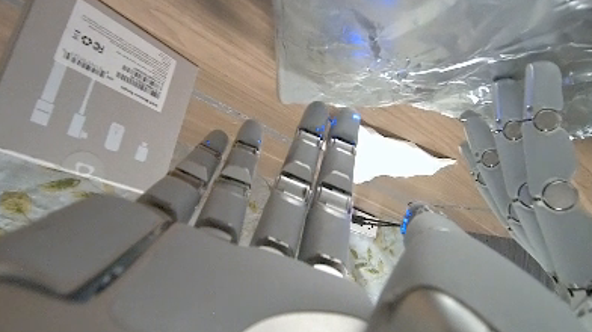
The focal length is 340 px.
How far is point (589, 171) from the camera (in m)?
0.264
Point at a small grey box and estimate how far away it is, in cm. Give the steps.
Pixel: (85, 71)
Opposite edges: (63, 168), (121, 16)
Apparent size = √((121 − 63)² + (168 − 16)²) = 163 px
True size ≈ 9.9 cm
Distance from the camera = focal length × true size ÷ apparent size = 340 × 9.9 ÷ 163 = 20.7 cm
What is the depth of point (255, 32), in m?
0.205
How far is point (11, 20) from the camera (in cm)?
28.2
